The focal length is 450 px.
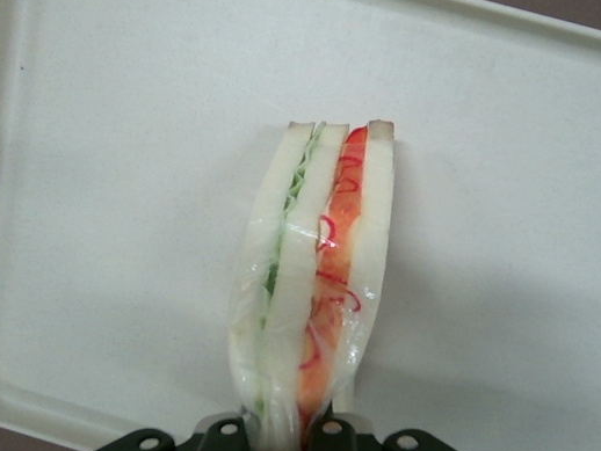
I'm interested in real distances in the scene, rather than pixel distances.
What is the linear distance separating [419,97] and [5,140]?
0.686 feet

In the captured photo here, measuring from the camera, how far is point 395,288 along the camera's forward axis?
0.220 m

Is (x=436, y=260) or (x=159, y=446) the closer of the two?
(x=159, y=446)

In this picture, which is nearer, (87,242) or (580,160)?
(580,160)

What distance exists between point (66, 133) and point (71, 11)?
0.058m

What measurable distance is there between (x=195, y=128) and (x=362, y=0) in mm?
98

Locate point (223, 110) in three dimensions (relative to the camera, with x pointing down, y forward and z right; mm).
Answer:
(-55, 223, -37)

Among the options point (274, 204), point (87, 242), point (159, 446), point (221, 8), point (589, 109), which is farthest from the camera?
point (87, 242)

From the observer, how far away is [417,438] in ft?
0.346

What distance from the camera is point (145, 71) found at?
227 mm

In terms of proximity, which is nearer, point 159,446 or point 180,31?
point 159,446

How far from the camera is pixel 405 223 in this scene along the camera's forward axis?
21.6 centimetres

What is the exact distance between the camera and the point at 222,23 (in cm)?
21.9

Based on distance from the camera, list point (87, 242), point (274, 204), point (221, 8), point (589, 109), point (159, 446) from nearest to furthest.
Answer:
point (159, 446) → point (274, 204) → point (589, 109) → point (221, 8) → point (87, 242)

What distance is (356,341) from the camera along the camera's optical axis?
13.4cm

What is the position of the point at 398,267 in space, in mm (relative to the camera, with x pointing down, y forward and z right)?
(21, 219, 48)

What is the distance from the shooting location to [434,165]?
0.692 ft

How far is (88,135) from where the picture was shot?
0.772ft

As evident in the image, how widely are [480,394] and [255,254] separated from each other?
149mm

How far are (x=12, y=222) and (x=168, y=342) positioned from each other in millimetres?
105

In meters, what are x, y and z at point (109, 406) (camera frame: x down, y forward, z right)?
(0.101, 0.251, -0.106)

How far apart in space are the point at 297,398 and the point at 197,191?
133mm

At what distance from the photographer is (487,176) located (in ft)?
0.681
